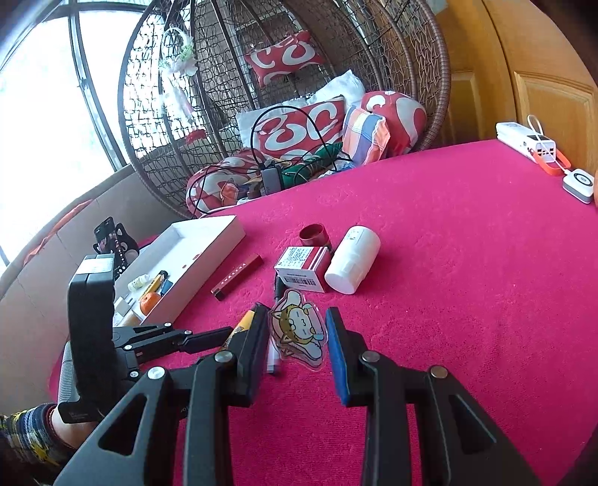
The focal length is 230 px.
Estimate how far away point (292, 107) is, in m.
0.843
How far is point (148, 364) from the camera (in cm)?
22.3
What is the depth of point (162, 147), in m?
0.673
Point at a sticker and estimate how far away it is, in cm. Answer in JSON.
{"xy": [298, 333], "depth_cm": 11.2}
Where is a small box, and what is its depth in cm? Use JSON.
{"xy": [302, 267], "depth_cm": 21.2}
